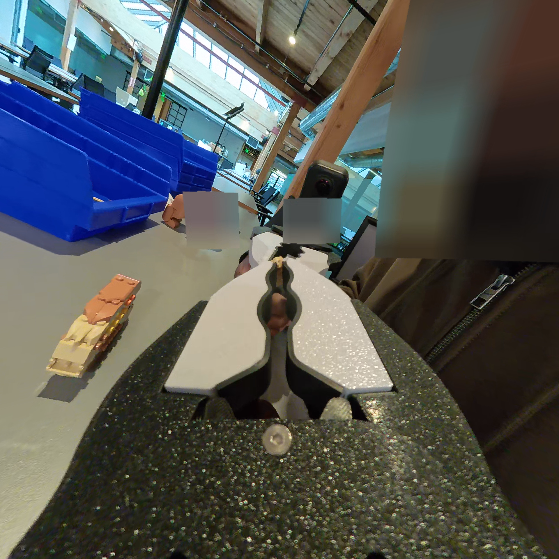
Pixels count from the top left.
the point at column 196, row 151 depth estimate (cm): 76
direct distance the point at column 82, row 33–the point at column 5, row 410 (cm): 815
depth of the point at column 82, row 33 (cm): 492
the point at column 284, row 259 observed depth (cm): 13
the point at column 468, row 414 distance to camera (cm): 17
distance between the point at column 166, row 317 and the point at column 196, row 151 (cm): 71
